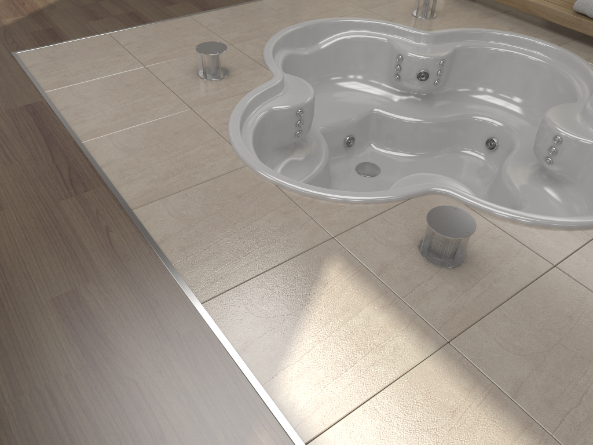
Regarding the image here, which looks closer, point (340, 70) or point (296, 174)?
point (296, 174)

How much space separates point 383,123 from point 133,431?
94.6 inches

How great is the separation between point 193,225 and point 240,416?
70 cm

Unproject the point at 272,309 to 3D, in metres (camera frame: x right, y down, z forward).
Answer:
(-0.07, 0.25, 1.47)

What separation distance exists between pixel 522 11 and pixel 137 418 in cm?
334

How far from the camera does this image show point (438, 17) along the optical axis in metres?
3.20

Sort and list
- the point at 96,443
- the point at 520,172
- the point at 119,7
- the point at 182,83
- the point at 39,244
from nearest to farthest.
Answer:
the point at 96,443, the point at 39,244, the point at 182,83, the point at 520,172, the point at 119,7

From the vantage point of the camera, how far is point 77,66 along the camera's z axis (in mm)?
2561

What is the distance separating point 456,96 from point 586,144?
1.04 metres

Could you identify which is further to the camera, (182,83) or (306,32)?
(306,32)

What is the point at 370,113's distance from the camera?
123 inches

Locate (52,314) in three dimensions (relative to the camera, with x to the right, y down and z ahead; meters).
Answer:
(-0.68, 0.26, 1.43)

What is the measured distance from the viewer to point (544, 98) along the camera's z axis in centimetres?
295

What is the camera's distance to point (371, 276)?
1.57m

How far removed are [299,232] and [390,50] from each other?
1802 mm

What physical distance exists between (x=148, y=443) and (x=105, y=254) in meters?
0.65

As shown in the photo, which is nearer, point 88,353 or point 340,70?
point 88,353

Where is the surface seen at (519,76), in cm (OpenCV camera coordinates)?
(132, -86, 303)

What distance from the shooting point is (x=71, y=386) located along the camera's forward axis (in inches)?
50.0

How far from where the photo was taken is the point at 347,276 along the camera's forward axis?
61.8 inches

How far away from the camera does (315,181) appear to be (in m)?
2.65

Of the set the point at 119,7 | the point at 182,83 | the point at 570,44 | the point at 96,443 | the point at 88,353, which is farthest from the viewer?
the point at 119,7

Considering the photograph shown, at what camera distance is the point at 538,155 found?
2.50m
